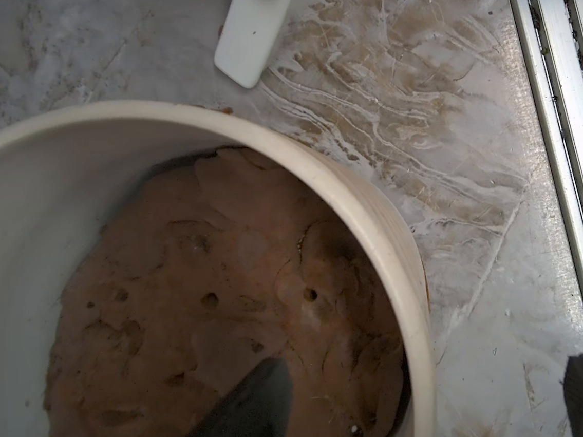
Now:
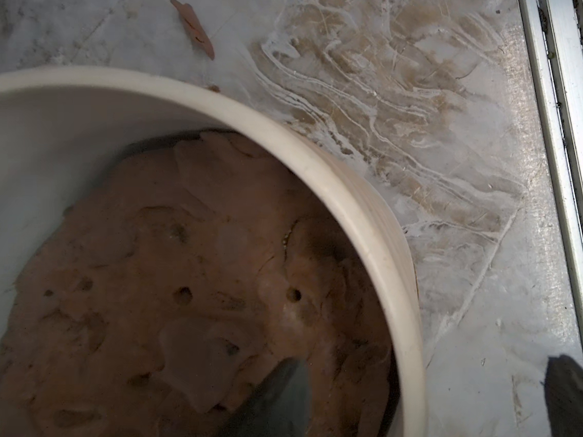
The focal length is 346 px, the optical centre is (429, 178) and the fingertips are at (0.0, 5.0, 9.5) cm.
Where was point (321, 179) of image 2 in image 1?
[328, 186]
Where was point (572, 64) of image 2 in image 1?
[566, 59]
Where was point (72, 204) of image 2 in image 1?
[106, 223]
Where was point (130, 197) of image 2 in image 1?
[157, 213]
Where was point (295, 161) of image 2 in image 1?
[303, 171]
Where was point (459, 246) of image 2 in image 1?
[466, 241]
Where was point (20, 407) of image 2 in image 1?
[71, 409]
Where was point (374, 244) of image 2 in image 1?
[379, 242]
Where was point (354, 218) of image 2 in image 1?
[360, 220]
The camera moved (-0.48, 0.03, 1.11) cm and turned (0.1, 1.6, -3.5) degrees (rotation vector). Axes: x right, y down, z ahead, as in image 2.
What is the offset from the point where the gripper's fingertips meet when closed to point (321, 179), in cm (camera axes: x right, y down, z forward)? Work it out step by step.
Match in image 1: (328, 186)
Lens distortion: small
Without the rotation = (328, 186) rotated by (-0.1, -1.6, 3.5) degrees = (317, 180)
Shift in x = 317 − 321 = -4 px, too small to triangulate
Estimated depth ≈ 10.6 cm
Right of the camera = (x − centre x) × depth / focal length = (321 − 429) × 10.6 / 346 = -3.3 cm
Down from the camera = (y − centre y) × depth / focal length = (179 − 178) × 10.6 / 346 = 0.0 cm
From the fingertips = (right, down, depth) − fingertips = (-3.3, 0.0, 10.6) − (0.0, 5.0, 9.5) = (-3.3, -5.0, 1.1) cm
Between the fingers? no
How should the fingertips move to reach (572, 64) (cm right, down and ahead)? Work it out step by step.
Match in image 1: (566, 59)
Lens distortion: small, but non-square pixels can throw off triangulation
Estimated depth ≈ 28.4 cm
Right of the camera ≈ 11.8 cm
Down from the camera ≈ -8.7 cm
From the fingertips = (right, down, depth) − fingertips = (11.8, -8.7, 28.4) − (0.0, 5.0, 9.5) = (11.8, -13.7, 18.9) cm
Between the fingers? no
